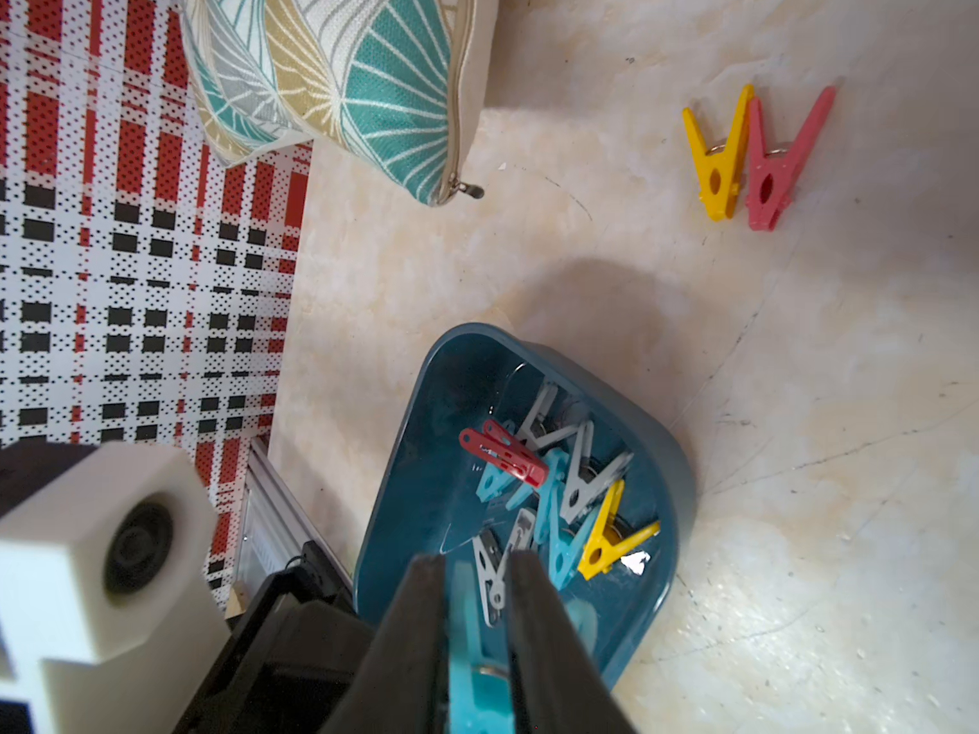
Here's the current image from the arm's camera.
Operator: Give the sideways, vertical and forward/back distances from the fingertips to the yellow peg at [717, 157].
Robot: Move the gripper 4.3 inches right, 2.8 inches up and 6.1 inches forward.
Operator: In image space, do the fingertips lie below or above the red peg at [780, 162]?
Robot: The fingertips appear below the red peg at [780, 162] in the picture.
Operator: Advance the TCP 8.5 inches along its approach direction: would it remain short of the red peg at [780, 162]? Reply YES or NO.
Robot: NO
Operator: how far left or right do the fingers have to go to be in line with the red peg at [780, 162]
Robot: Maybe 5.0 inches right.
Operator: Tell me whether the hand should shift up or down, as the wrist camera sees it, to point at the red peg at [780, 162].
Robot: In the picture, up.
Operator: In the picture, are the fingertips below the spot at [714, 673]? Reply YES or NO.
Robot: NO.
